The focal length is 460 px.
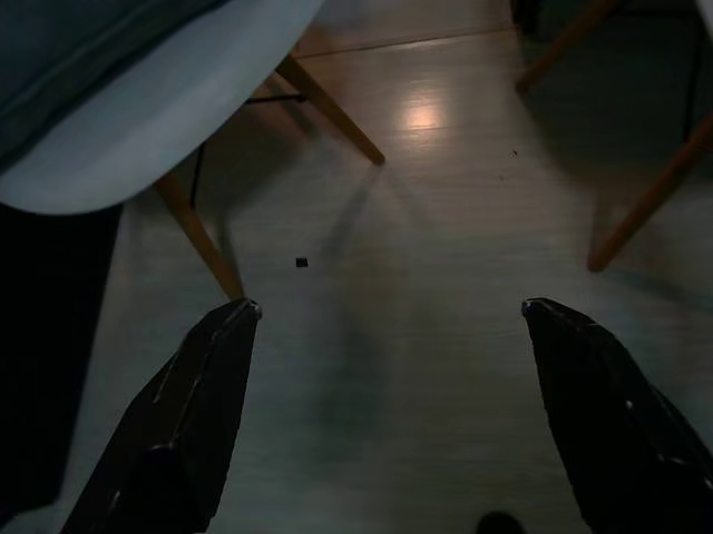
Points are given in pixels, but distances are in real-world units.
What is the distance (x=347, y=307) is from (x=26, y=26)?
0.573m

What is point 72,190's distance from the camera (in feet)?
1.354

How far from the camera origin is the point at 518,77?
85.9 centimetres

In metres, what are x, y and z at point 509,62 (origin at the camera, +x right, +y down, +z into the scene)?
(0.291, -0.397, 0.872)

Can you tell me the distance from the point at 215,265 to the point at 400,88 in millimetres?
506

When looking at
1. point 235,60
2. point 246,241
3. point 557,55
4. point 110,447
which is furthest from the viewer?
point 246,241

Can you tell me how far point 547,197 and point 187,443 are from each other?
2.728ft

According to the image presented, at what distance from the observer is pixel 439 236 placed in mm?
808

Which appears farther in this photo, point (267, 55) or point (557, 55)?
point (557, 55)

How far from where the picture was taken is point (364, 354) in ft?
2.579

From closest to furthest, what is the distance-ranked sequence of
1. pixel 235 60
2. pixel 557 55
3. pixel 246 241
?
pixel 235 60 < pixel 557 55 < pixel 246 241

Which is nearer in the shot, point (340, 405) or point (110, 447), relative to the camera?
point (110, 447)

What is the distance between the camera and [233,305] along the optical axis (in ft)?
0.332

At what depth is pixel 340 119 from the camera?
2.396ft

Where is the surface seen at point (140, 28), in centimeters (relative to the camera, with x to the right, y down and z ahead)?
(-18.9, -20.8, 39.2)

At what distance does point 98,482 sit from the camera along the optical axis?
6.5 cm

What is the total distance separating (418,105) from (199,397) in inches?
34.93

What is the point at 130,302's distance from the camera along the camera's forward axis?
0.858 meters

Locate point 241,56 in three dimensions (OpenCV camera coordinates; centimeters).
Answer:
(-10.7, -19.2, 41.0)

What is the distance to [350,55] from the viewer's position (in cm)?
94.3

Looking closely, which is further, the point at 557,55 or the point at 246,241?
the point at 246,241

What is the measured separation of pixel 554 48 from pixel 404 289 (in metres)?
0.458

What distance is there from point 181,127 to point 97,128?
0.275ft
